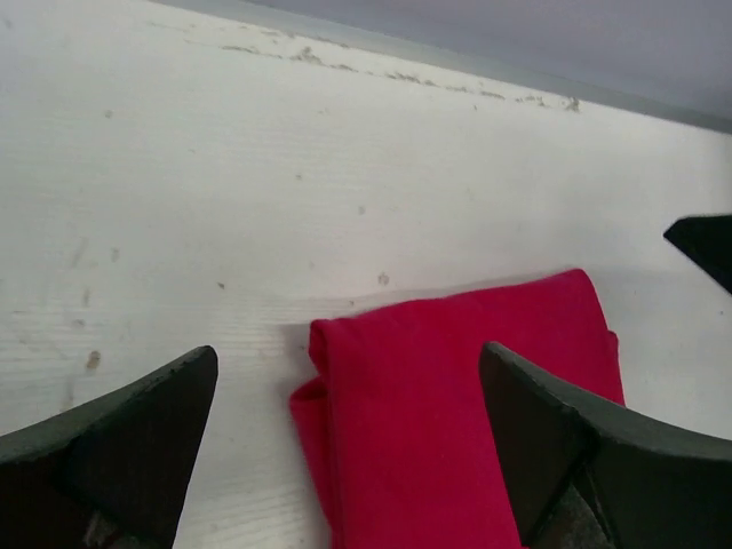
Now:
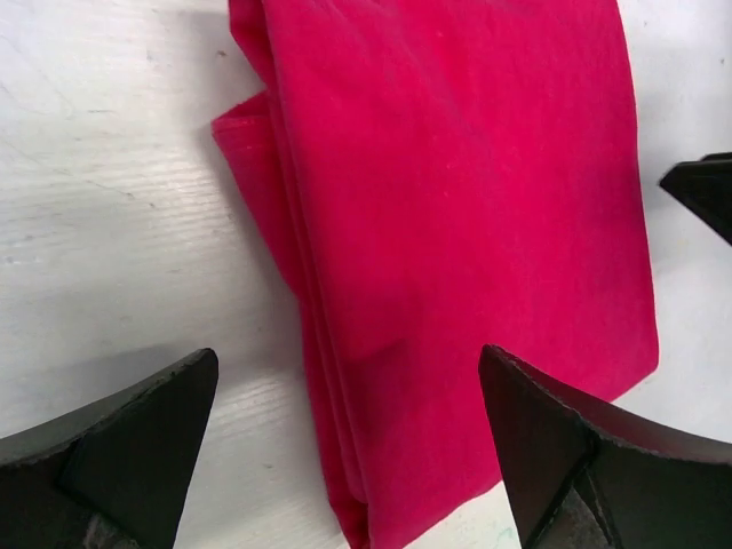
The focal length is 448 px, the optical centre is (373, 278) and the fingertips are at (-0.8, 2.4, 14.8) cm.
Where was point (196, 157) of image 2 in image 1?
[274, 412]
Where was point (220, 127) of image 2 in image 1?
[292, 397]
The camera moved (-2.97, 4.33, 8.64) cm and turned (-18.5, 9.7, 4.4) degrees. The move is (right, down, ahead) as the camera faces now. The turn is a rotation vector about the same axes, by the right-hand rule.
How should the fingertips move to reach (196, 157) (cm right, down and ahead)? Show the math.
Same point in image 1: (274, 412)
Lens distortion: small
Corrected for the turn = (274, 412) rotated by (18.5, -9.7, -4.4) degrees = (202, 276)
Parallax in y = 276 - 157 = 119 px
Pixels from centre = 276 - 278 = -2 px
Depth = (focal length · move down - pixels from centre · move ahead) / parallax = (448 · 4.33 - (-2) · 8.64) / 119 = (1939.84 - (-17.28)) / 119 = 1957.12 / 119 = 16.4 cm
Right of the camera = (x - centre x) · depth / focal length = (196 - 373) · 16.4 / 448 = -6.5 cm
Down from the camera = (y - centre y) · depth / focal length = (157 - 278) · 16.4 / 448 = -4.4 cm
Offset = (right, down, depth) - fingertips = (-6.5, -4.4, 16.4) - (-0.8, 2.4, 14.8) = (-5.7, -6.8, 1.6) cm
Between the fingers? no
